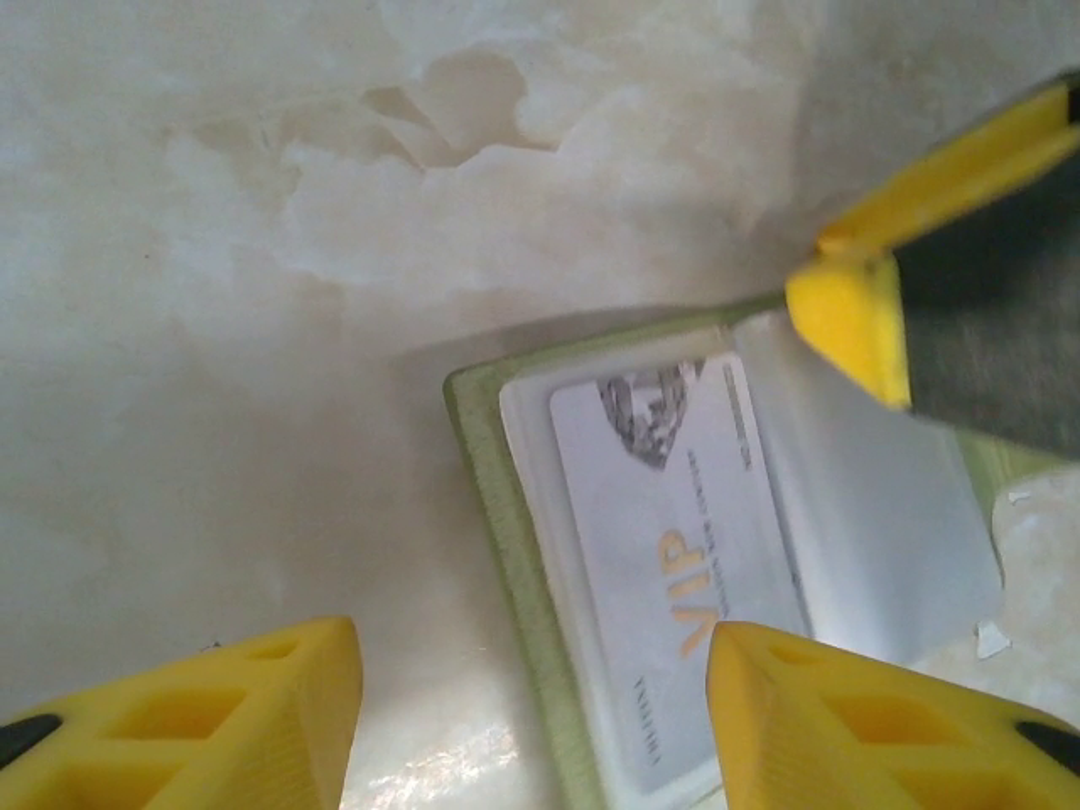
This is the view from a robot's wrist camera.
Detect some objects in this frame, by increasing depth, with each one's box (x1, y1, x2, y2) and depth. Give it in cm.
1. yellow black tool: [786, 71, 1080, 457], 12.1 cm
2. green card holder: [444, 295, 1061, 810], 13.4 cm
3. white VIP card: [550, 353, 807, 793], 14.6 cm

